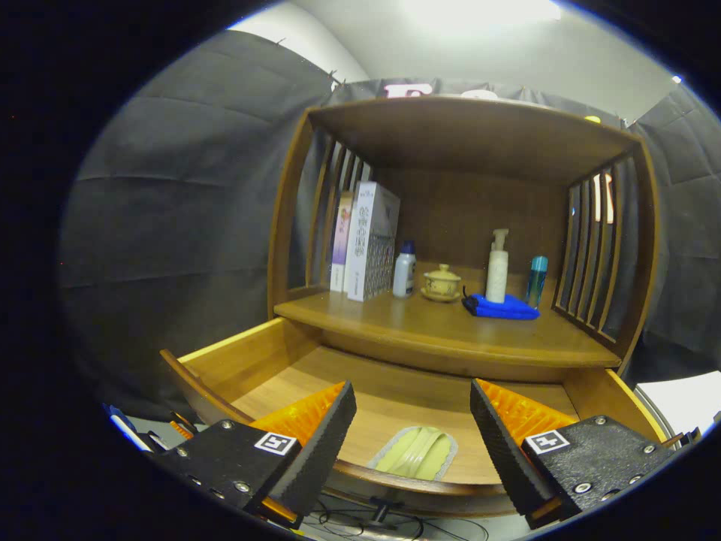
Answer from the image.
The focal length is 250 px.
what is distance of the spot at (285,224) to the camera 366 mm
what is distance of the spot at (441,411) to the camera 272 mm
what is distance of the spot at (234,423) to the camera 73 mm
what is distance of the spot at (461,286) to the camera 577 mm
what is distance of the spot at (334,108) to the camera 321 mm
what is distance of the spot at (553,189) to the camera 455 mm
